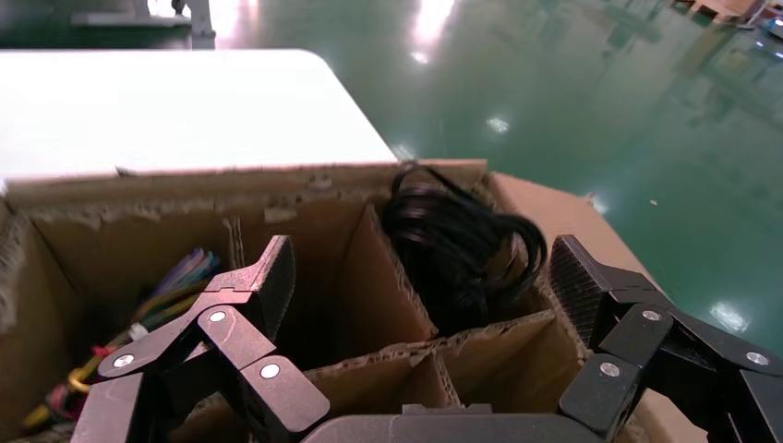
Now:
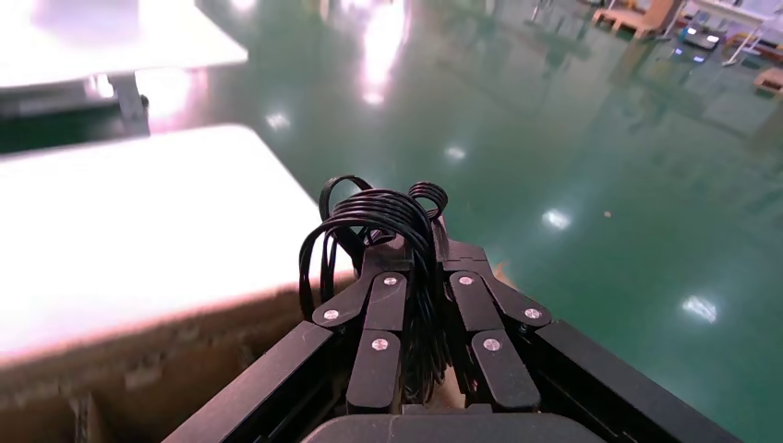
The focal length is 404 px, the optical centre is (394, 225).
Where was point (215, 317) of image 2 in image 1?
[345, 173]
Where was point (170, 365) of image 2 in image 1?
[300, 211]
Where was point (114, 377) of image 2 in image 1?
[258, 208]
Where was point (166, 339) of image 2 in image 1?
[304, 183]
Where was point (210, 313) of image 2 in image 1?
[342, 167]
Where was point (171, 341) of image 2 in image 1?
[307, 187]
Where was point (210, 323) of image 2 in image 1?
[340, 177]
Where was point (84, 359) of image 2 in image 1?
[237, 184]
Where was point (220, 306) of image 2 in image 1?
[351, 163]
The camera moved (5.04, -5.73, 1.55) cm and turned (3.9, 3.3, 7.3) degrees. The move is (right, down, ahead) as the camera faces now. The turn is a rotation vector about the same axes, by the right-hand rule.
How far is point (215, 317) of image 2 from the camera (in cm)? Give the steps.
Same point in image 1: (345, 173)
Lens distortion: small
Without the rotation = (345, 173) rotated by (-3.9, -3.3, -7.3) degrees = (317, 208)
Shift in y = 208 - 317 = -109 px
Pixels from centre = 208 - 225 = -17 px
Depth = (focal length × move down - pixels from centre × move ahead) / shift = (404 × (-5.73) - (-17) × 1.55) / (-109) = (-2314.92 - (-26.35)) / (-109) = -2288.57 / (-109) = 21.0 cm
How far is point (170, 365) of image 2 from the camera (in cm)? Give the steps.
Same point in image 1: (300, 211)
Lens distortion: small
Without the rotation = (300, 211) rotated by (-3.9, -3.3, -7.3) degrees = (276, 252)
Shift in y = 252 - 365 = -113 px
Pixels from centre = 252 - 225 = 27 px
Depth = (focal length × move down - pixels from centre × move ahead) / shift = (404 × (-5.73) - 27 × 1.55) / (-113) = (-2314.92 - 41.85) / (-113) = -2356.77 / (-113) = 20.9 cm
